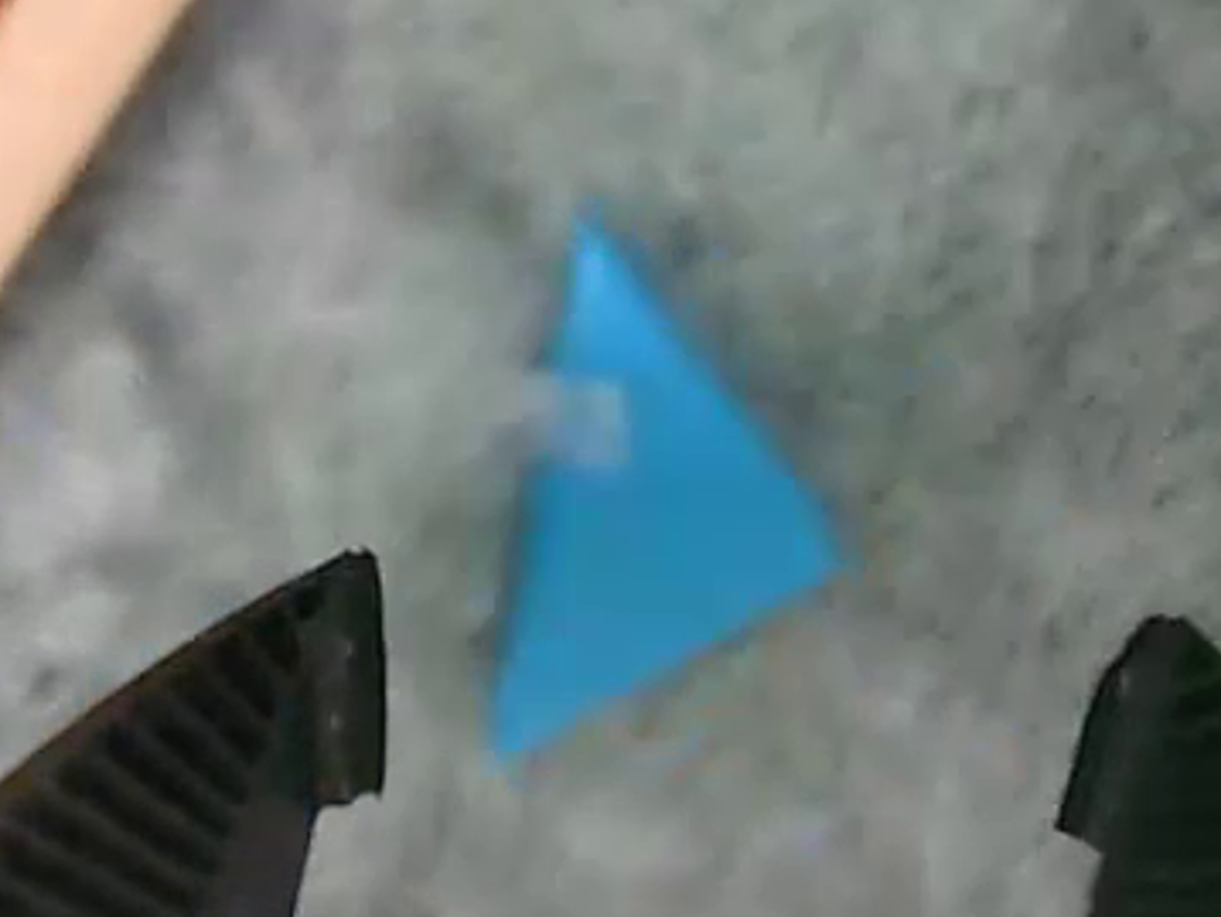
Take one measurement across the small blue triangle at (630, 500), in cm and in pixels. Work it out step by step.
True size ≈ 2.5 cm
Edge pixels: (523, 482), (829, 535)
Size in pixels = √((829 − 523)² + (535 − 482)²) = 311 px
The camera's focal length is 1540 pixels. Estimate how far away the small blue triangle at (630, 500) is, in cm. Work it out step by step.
Distance = focal length × true size ÷ size in pixels = 1540 × 2.5 ÷ 311 = 12.4 cm
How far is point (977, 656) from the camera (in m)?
0.137
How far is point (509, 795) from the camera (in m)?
0.141
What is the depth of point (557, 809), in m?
0.142
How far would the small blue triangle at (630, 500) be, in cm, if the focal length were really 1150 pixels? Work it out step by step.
Distance = focal length × true size ÷ size in pixels = 1150 × 2.5 ÷ 311 = 9.2 cm
